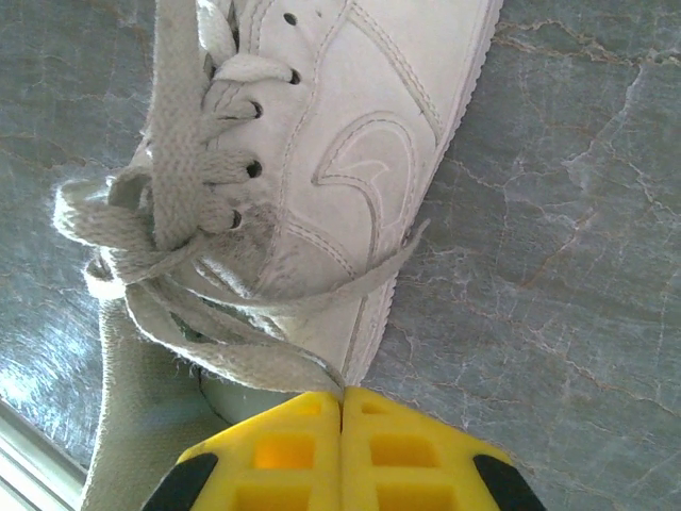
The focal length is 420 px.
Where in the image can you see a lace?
(271, 367)

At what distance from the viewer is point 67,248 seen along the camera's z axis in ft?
0.819

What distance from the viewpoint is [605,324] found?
168 millimetres

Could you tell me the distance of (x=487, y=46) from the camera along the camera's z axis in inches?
6.02

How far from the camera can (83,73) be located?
214mm

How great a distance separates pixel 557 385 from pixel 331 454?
152 millimetres

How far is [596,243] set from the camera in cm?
16.1

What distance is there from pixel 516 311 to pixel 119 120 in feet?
0.708

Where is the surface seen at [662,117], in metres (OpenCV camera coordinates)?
(0.112, -0.047, 0.145)

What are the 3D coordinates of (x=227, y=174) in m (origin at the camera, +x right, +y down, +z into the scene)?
(-0.028, -0.019, 0.099)

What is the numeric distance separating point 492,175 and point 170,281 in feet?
0.426

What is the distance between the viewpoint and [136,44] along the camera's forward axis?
20.1cm

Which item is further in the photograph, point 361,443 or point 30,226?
point 30,226

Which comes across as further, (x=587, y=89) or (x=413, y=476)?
(x=587, y=89)

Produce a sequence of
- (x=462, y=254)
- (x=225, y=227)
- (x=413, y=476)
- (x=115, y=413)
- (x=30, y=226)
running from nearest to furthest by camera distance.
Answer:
(x=413, y=476)
(x=225, y=227)
(x=115, y=413)
(x=462, y=254)
(x=30, y=226)

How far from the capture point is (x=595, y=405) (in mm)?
177

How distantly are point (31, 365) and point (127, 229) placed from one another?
28.6 cm

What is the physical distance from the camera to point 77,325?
26.4 cm
